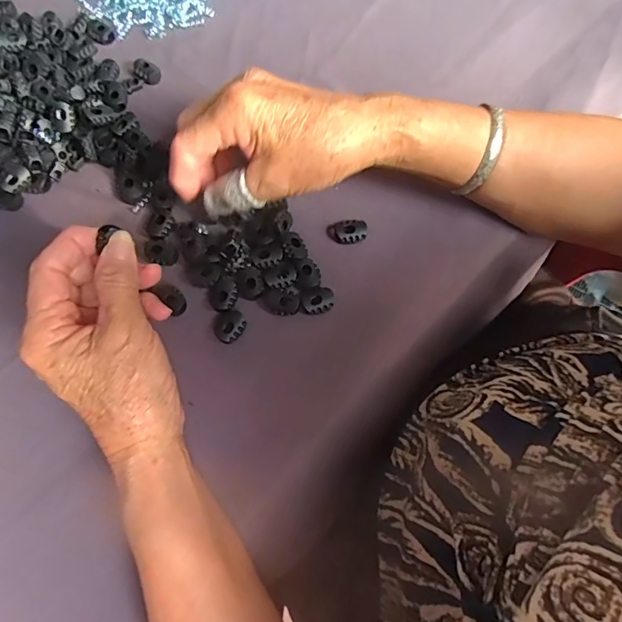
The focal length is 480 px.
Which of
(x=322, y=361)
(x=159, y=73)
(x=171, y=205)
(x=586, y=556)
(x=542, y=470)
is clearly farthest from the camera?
(x=159, y=73)

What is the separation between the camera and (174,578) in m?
0.23

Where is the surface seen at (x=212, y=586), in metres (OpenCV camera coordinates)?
(-0.049, 0.136, 0.236)

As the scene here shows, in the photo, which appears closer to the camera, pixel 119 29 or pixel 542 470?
pixel 542 470

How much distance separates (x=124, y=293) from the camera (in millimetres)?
255

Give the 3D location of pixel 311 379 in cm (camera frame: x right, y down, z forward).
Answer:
(0.1, 4.4, 31.3)

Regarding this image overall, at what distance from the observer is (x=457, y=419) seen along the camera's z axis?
30.0 centimetres

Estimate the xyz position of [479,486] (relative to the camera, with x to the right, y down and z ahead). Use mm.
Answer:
(94, 98, 268)

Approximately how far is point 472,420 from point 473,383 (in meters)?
0.04

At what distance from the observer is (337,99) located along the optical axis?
0.905ft

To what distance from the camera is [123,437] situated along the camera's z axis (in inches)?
9.44

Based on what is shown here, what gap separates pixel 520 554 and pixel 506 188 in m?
0.21

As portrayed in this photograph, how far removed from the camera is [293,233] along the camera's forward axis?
0.34 metres

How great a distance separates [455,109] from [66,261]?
0.24m

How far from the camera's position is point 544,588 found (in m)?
0.20

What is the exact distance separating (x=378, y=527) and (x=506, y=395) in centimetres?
11.9

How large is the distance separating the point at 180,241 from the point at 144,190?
0.05 meters

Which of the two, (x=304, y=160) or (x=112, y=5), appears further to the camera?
(x=112, y=5)

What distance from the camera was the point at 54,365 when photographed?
239 mm

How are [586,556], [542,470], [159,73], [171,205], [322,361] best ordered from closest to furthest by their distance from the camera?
[586,556] → [542,470] → [322,361] → [171,205] → [159,73]

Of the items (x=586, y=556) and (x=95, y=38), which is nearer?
(x=586, y=556)

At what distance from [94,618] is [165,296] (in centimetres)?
19.1

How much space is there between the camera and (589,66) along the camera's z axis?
0.39m
